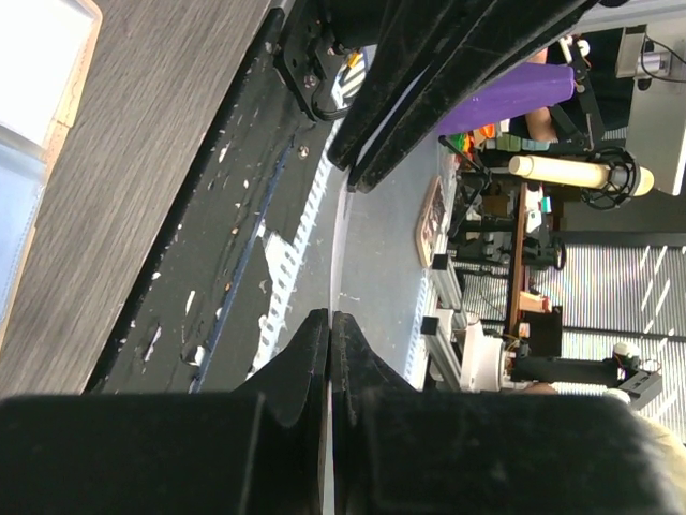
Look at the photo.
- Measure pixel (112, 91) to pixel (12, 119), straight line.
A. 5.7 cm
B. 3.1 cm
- A
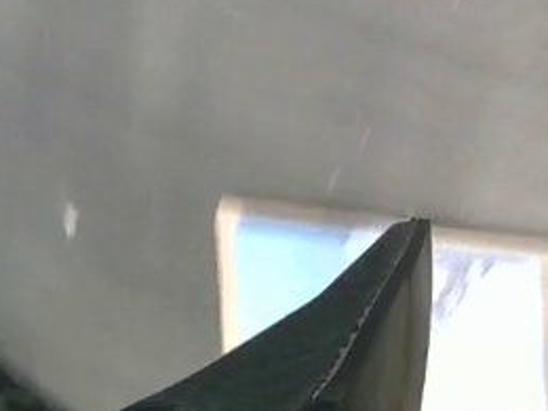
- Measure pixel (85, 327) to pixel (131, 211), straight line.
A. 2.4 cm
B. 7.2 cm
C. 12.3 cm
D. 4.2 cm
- B
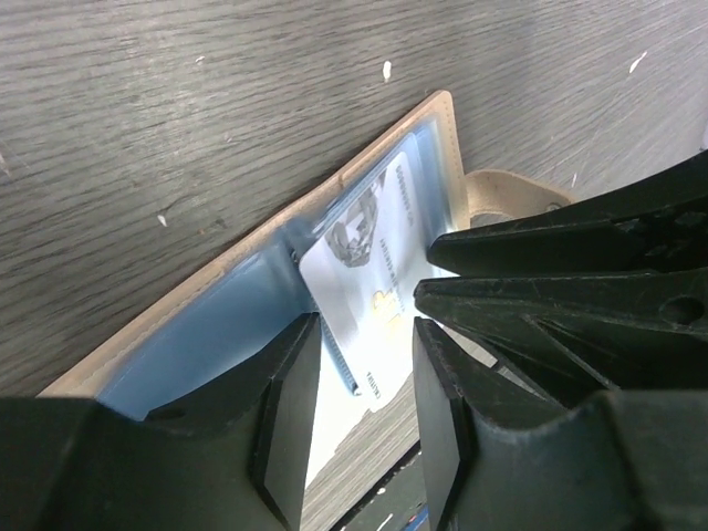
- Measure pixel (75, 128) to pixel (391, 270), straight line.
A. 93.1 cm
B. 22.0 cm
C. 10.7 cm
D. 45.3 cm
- C
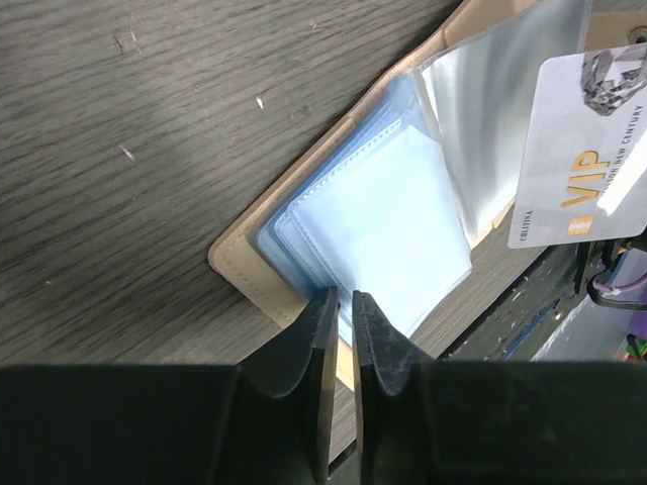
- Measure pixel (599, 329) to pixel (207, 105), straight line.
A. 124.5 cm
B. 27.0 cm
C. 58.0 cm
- C
